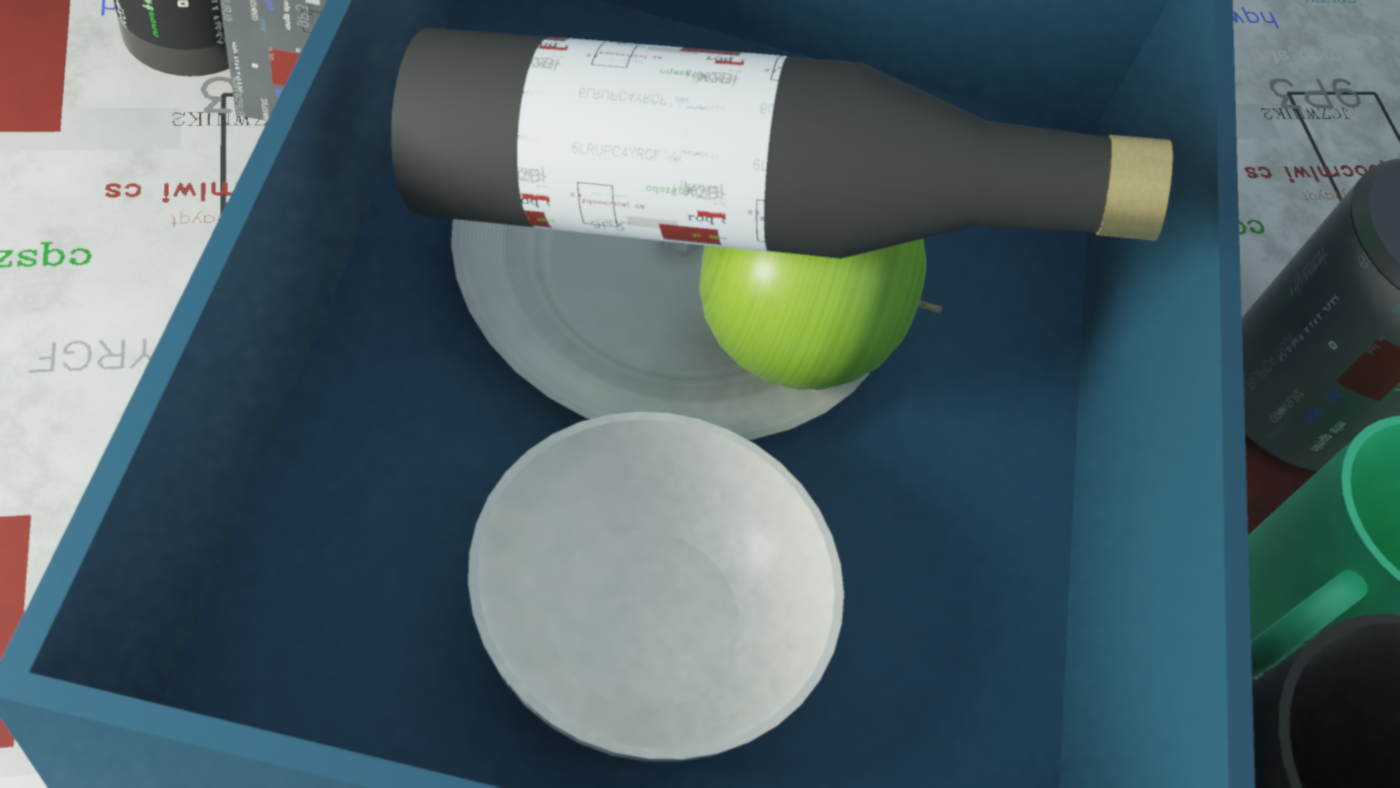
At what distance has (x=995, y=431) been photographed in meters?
0.56

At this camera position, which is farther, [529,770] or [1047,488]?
[1047,488]

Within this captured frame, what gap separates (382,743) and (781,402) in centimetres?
18.4

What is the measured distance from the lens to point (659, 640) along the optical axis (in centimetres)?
48.1

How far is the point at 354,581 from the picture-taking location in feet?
1.57

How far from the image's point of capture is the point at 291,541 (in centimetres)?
48.1

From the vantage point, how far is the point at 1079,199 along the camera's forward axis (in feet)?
1.40

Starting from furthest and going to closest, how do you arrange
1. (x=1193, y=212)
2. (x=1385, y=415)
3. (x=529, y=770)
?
(x=1385, y=415), (x=1193, y=212), (x=529, y=770)

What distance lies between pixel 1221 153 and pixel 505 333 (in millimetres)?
255

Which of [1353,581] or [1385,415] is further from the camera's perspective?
[1385,415]

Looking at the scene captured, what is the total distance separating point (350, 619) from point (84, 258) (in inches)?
6.90

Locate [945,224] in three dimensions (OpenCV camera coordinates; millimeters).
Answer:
(74, -51, 436)

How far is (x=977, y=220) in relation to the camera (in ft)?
1.43

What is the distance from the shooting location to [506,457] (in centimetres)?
51.2

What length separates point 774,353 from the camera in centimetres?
49.0

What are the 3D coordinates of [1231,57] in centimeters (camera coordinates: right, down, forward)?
(18.9, -11.9, 51.5)

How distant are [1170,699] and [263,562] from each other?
0.938 feet
